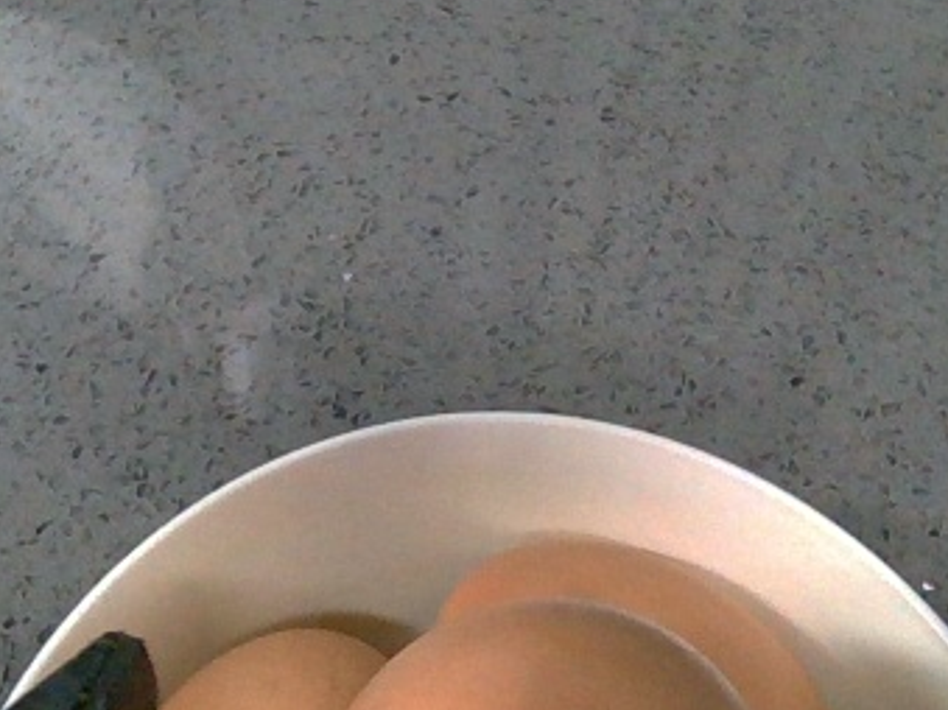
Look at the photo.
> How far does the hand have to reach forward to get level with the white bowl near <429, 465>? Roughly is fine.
5 centimeters
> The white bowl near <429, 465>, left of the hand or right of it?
left
